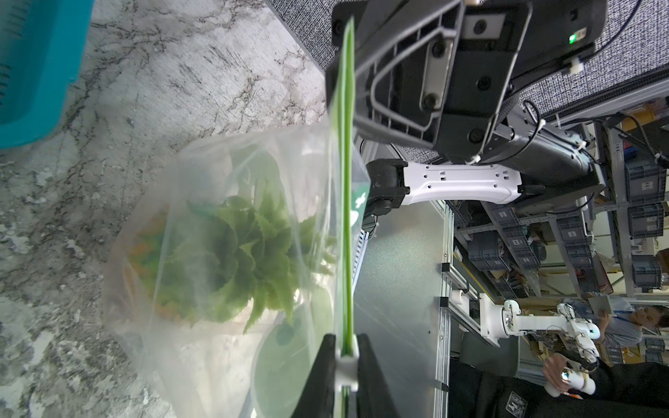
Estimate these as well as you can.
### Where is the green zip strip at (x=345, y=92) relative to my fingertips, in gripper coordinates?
right by 0.1 centimetres, up by 8.7 centimetres, forward by 1.9 centimetres

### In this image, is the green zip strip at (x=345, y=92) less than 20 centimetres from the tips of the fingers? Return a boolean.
true

